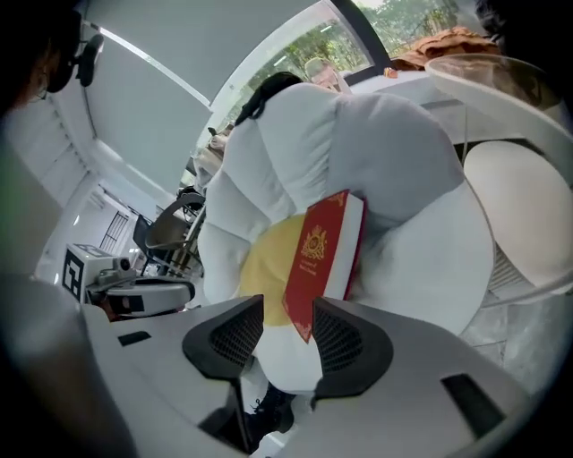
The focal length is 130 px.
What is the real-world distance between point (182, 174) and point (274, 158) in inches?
55.99

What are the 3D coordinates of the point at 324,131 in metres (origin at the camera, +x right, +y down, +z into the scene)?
(0.082, -0.212, 0.248)

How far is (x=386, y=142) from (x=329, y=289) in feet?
0.805

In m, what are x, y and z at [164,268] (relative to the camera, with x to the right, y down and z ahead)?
(-1.193, 0.385, 1.036)

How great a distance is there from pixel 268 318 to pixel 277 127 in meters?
0.515

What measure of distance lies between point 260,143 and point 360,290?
44.8 cm

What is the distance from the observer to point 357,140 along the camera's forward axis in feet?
0.646

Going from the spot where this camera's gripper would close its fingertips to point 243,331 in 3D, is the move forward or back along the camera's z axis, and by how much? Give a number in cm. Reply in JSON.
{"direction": "back", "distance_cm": 2.7}

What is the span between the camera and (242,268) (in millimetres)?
516

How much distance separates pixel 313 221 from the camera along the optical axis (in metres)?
0.308

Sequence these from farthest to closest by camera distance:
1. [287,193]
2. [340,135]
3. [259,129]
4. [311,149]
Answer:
[287,193] > [259,129] > [311,149] > [340,135]

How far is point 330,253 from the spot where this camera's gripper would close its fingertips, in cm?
13.2

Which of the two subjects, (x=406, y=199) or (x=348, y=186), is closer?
(x=406, y=199)

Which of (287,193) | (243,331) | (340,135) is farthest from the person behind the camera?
(287,193)

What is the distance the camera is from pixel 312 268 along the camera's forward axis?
0.250 meters

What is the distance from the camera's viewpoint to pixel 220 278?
0.507 metres

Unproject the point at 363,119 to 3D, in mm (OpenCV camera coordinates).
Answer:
(131, -186, 173)

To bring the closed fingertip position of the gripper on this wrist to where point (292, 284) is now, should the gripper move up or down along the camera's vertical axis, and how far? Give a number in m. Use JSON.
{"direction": "down", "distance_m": 0.081}

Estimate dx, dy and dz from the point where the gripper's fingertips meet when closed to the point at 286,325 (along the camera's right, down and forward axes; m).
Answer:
(0.006, 0.184, 0.188)

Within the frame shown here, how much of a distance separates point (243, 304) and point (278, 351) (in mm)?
292

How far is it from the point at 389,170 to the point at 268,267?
40.6 centimetres

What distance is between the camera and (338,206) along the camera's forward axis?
225 mm

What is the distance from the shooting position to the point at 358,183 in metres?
0.225

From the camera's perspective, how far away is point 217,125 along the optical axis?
0.703 m

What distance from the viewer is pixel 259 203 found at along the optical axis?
506mm

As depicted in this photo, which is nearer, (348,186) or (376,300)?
(376,300)

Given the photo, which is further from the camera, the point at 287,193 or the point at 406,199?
the point at 287,193
